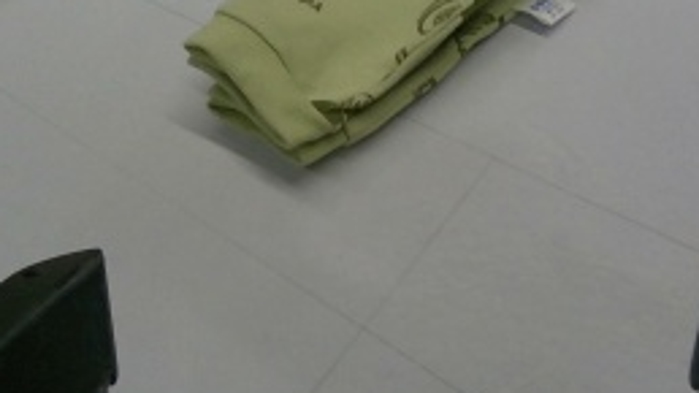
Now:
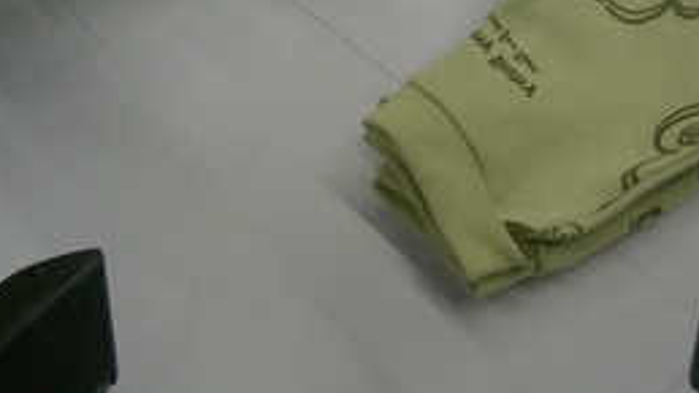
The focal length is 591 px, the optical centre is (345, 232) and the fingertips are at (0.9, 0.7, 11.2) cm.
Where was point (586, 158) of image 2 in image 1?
[369, 49]
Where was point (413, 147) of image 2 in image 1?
[227, 56]
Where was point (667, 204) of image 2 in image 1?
[439, 75]
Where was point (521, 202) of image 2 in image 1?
[323, 87]
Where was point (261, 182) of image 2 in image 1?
[113, 130]
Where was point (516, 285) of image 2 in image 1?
[332, 155]
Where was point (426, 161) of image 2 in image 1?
[240, 65]
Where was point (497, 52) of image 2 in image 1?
out of view
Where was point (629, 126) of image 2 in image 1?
[399, 21]
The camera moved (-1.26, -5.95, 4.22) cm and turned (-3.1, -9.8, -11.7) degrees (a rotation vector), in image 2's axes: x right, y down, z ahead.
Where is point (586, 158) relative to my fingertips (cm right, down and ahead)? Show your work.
Match in image 1: (369, 49)
Lens distortion: small
Without the rotation = (369, 49) rotated by (3.1, 9.8, 11.7) degrees = (515, 28)
Shift in y = 28 − 158 = -130 px
Pixels from centre = 28 − 232 = -204 px
Depth = (focal length × move down − pixels from centre × move ahead) ÷ shift = (591 × (-5.95) − (-204) × 4.22) ÷ (-130) = (-3516.45 − (-860.88)) ÷ (-130) = -2655.57 ÷ (-130) = 20.4 cm
Right of the camera = (x − centre x) × depth ÷ focal length = (586 − 345) × 20.4 ÷ 591 = 8.3 cm
Down from the camera = (y − centre y) × depth ÷ focal length = (158 − 232) × 20.4 ÷ 591 = -2.6 cm
Offset = (right, down, depth) − fingertips = (8.3, -2.6, 20.4) − (0.9, 0.7, 11.2) = (7.4, -3.3, 9.2) cm
Between the fingers? no
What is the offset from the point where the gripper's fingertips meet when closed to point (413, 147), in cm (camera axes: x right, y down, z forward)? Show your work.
Match in image 1: (227, 56)
Lens distortion: small
Without the rotation = (227, 56) rotated by (3.1, 9.8, 11.7) degrees = (369, 13)
Shift in y = 13 − 147 = -134 px
Pixels from centre = 13 − 232 = -219 px
Depth = (focal length × move down − pixels from centre × move ahead) ÷ shift = (591 × (-5.95) − (-219) × 4.22) ÷ (-134) = (-3516.45 − (-924.18)) ÷ (-134) = -2592.27 ÷ (-134) = 19.3 cm
Right of the camera = (x − centre x) × depth ÷ focal length = (413 − 345) × 19.3 ÷ 591 = 2.2 cm
Down from the camera = (y − centre y) × depth ÷ focal length = (147 − 232) × 19.3 ÷ 591 = -2.8 cm
Offset = (right, down, depth) − fingertips = (2.2, -2.8, 19.3) − (0.9, 0.7, 11.2) = (1.3, -3.5, 8.1) cm
Between the fingers? no
